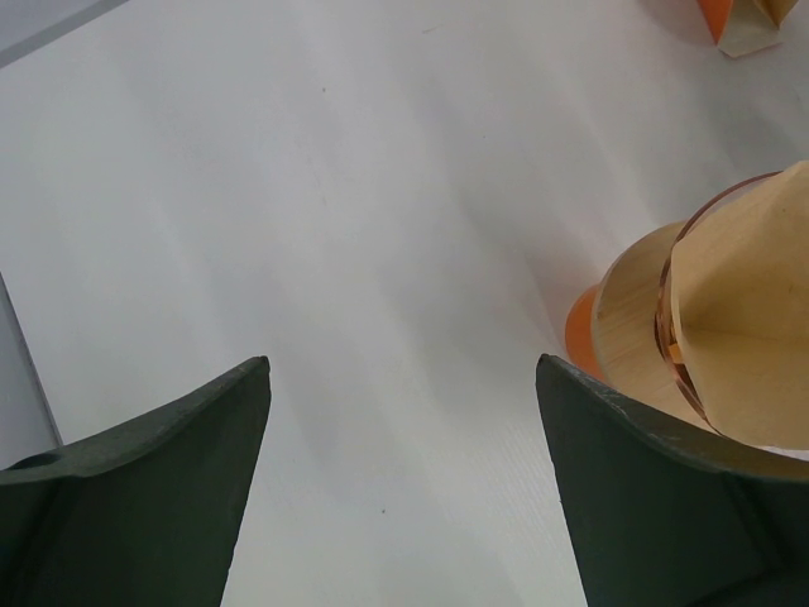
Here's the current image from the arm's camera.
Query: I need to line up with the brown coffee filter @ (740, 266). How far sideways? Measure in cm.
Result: Right: 15.7 centimetres.
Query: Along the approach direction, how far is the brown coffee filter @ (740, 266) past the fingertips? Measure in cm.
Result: 7.8 centimetres.
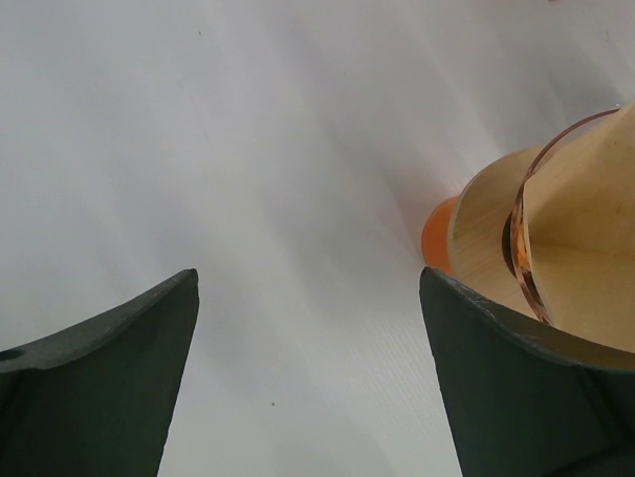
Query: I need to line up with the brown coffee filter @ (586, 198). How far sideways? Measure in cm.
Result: Right: 14.9 centimetres.
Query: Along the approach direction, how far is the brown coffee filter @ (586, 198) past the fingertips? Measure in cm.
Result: 6.9 centimetres.
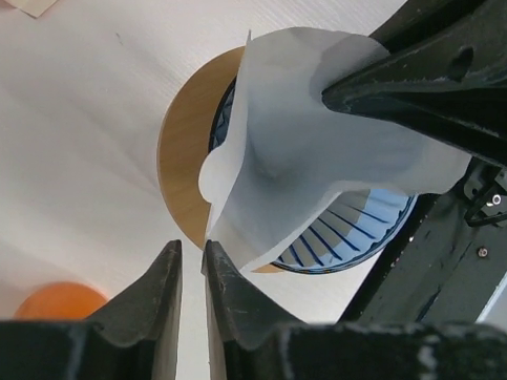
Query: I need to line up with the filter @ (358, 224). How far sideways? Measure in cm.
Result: Right: 7.4 centimetres.
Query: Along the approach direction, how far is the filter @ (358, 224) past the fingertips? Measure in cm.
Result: 2.7 centimetres.
